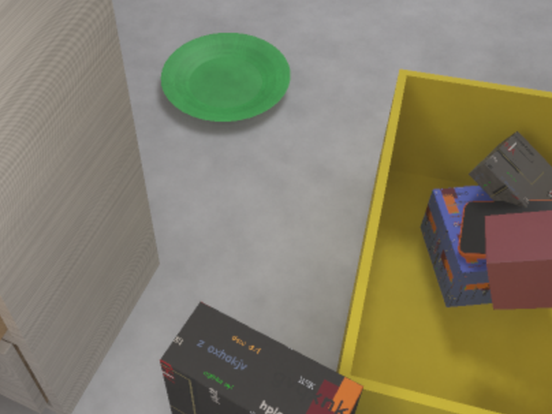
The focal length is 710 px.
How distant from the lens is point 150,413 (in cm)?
75.9

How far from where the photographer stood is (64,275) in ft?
2.078

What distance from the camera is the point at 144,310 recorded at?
83.4cm

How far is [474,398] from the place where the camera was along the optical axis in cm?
78.6

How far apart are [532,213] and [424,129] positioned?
0.215m

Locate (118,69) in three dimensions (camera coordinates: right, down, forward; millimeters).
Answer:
(-138, -120, 606)

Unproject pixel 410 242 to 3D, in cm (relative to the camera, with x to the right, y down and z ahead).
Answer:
(16.4, 4.4, 90.4)

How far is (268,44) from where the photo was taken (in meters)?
1.100

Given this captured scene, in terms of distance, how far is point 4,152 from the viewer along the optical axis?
1.583ft

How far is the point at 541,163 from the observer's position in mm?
837

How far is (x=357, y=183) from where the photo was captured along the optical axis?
3.155 feet

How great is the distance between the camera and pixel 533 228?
2.317 ft

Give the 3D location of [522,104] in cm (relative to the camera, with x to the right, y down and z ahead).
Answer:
(27.5, -11.6, 84.0)
